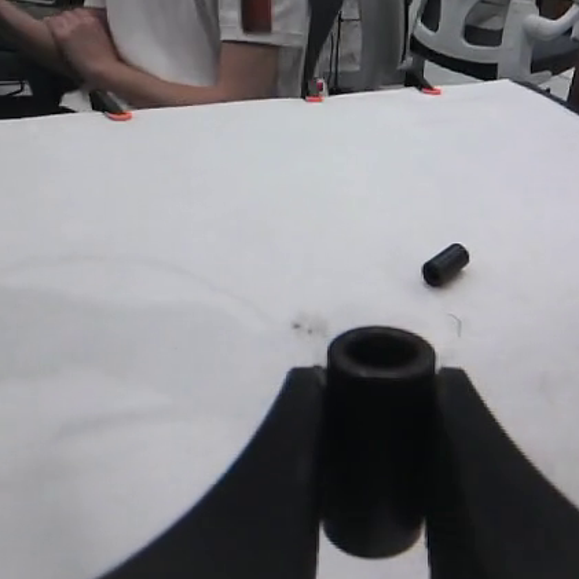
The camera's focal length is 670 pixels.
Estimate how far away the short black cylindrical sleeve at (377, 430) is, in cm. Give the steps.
Actual size ≈ 3.8 cm
Opposite edges: (370, 558), (384, 326)
Size in pixels = sqrt((384 - 370)^2 + (558 - 326)^2) = 232 px
Depth = focal length * actual size / size in pixels = 670 * 3.8 / 232 = 11.0 cm
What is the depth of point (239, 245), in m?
0.452
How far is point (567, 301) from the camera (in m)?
0.432
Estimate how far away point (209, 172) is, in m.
0.539
